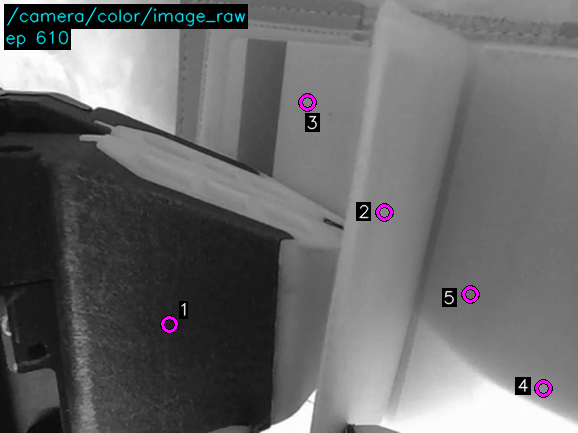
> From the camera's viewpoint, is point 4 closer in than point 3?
Yes
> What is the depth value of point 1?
8.1 centimetres
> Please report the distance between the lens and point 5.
11.3 centimetres
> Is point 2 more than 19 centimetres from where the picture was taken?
No
